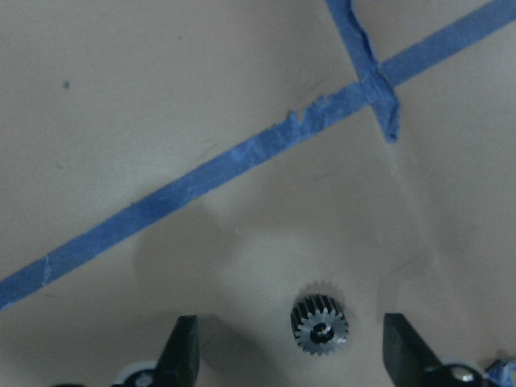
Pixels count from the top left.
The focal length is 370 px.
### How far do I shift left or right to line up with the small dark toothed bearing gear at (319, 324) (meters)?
Right by 0.01 meters

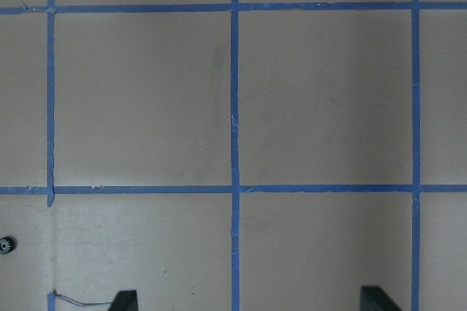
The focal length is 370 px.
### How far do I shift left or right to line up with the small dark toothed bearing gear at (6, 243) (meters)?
Left by 0.29 meters

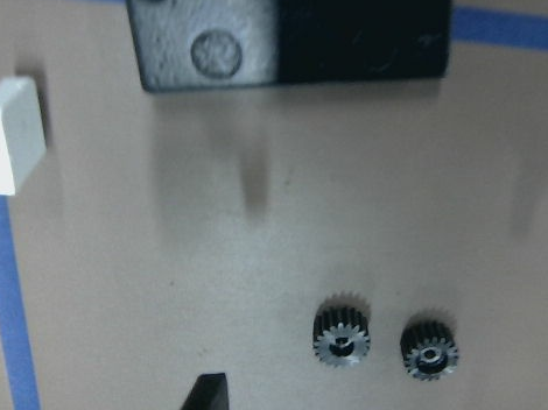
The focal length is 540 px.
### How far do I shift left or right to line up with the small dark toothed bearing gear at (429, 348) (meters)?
Right by 0.02 meters

